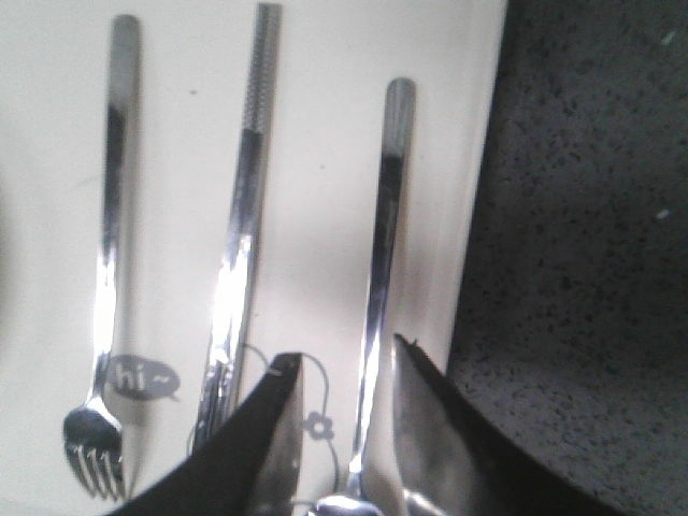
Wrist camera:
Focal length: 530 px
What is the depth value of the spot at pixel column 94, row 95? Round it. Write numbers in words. nineteen centimetres
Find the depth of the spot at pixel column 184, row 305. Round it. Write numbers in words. twenty centimetres
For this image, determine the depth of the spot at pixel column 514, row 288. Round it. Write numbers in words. eighteen centimetres
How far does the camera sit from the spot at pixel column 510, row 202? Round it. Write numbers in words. eighteen centimetres
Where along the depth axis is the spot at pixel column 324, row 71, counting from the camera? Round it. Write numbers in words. eighteen centimetres
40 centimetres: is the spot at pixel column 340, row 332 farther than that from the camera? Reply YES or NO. NO
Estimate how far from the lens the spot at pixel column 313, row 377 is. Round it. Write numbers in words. twenty centimetres
